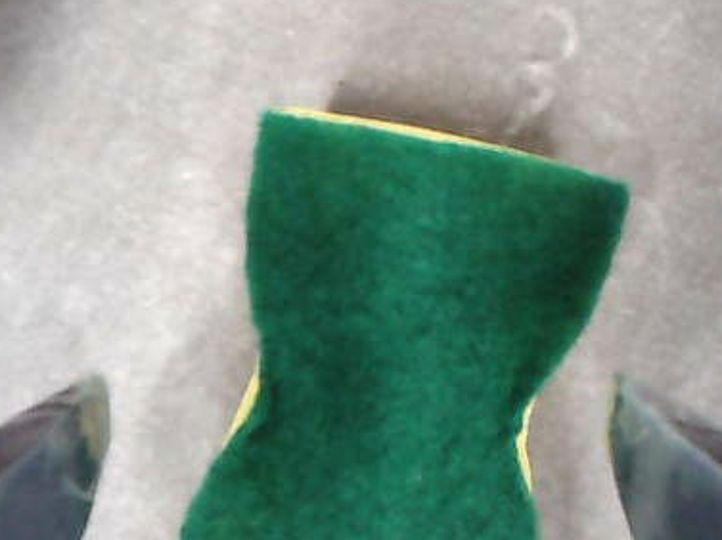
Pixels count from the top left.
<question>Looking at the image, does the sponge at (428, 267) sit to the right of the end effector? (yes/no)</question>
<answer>Yes</answer>
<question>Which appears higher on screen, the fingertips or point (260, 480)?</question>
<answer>The fingertips</answer>
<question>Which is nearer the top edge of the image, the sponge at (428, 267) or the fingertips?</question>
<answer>The sponge at (428, 267)</answer>
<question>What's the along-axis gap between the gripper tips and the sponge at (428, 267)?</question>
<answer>~2.4 cm</answer>
